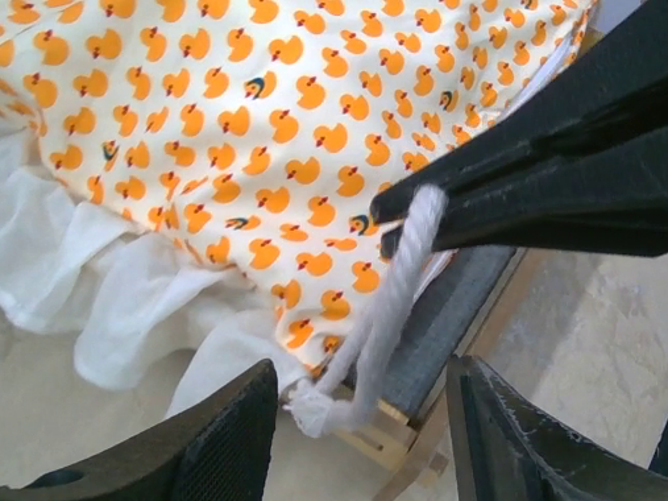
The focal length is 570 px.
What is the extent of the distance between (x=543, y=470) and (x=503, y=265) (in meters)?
0.278

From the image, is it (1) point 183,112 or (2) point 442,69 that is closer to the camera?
(1) point 183,112

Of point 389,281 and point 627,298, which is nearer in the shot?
point 389,281

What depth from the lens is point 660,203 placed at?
3.73 inches

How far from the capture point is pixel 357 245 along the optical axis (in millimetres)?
288

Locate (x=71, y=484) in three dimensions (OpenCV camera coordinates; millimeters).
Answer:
(-32, 29, 72)

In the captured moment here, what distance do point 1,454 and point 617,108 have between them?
14.78 inches

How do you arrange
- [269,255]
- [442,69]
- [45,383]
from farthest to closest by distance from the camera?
[45,383] > [442,69] > [269,255]

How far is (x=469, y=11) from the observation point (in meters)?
0.347

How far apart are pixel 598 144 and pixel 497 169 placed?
0.79 inches

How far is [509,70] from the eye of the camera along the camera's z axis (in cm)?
37.2

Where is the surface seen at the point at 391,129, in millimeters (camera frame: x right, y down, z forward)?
(32, -64, 303)

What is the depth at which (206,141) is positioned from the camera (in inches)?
11.80

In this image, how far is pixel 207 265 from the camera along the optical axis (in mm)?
292

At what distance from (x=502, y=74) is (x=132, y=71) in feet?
0.738

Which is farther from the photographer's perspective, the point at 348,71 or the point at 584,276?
the point at 584,276

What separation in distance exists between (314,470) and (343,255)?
0.152 m

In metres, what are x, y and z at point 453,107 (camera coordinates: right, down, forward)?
(0.074, -0.088, 0.345)

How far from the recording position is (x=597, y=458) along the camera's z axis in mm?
79

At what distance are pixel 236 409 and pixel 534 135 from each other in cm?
7.6

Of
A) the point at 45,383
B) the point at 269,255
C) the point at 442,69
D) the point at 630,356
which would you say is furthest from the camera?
the point at 630,356

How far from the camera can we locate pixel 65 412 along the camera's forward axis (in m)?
0.360

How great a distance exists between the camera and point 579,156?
106 millimetres
